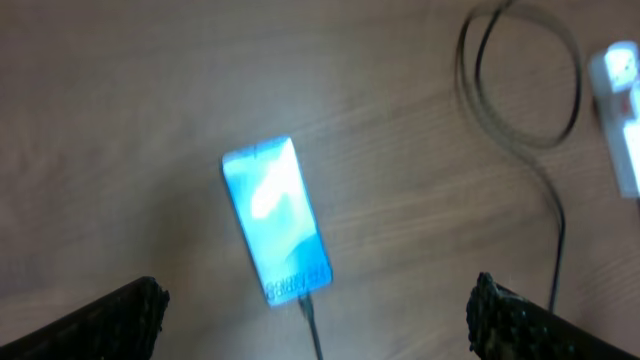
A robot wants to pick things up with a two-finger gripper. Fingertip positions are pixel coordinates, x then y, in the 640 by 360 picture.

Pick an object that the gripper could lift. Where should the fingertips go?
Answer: [[237, 236], [318, 207]]

